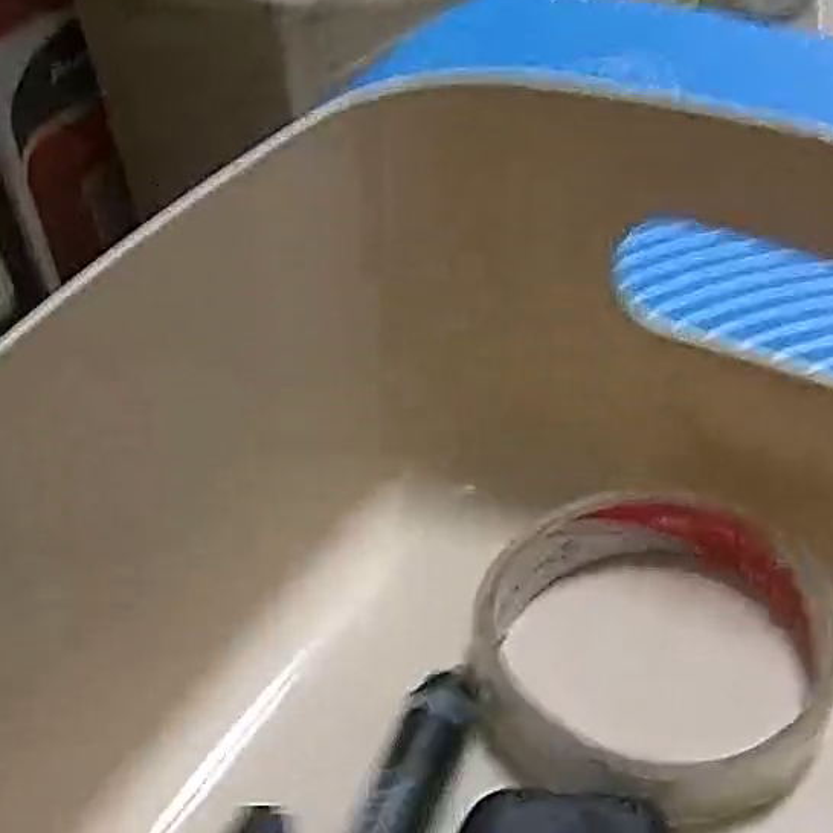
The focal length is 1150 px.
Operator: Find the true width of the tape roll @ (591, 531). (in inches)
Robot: The tape roll @ (591, 531): about 3.4 inches.
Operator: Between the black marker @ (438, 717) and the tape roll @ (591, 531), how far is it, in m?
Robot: Around 0.062 metres, point to point.
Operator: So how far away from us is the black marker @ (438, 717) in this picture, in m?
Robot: 0.265 metres, roughly.
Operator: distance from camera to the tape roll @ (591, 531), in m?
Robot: Somewhere near 0.287 metres.
